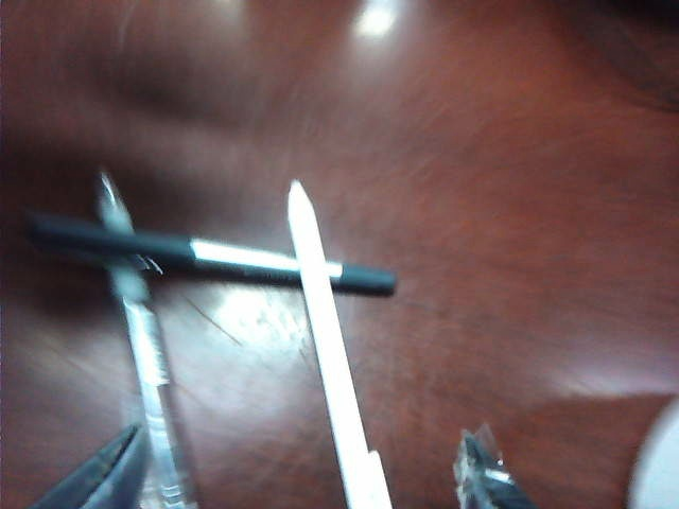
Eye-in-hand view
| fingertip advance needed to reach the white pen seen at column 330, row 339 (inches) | 3 |
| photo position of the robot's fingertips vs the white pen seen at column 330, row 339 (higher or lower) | lower |
